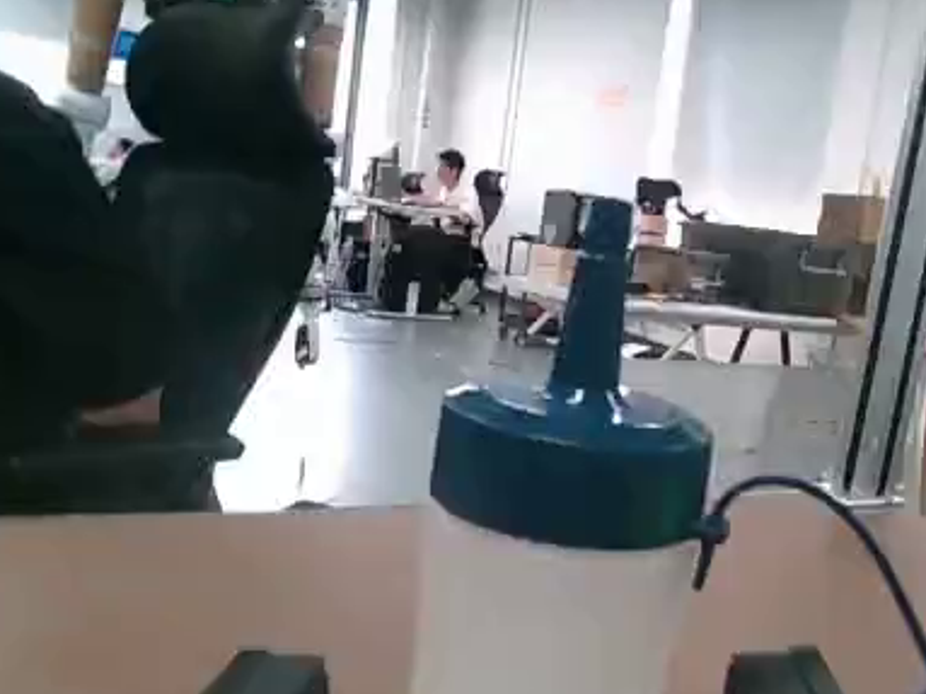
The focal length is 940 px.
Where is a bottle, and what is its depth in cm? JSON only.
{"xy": [566, 482], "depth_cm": 15.9}
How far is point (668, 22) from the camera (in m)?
5.86
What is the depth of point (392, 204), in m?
5.97
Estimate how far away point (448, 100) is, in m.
6.81
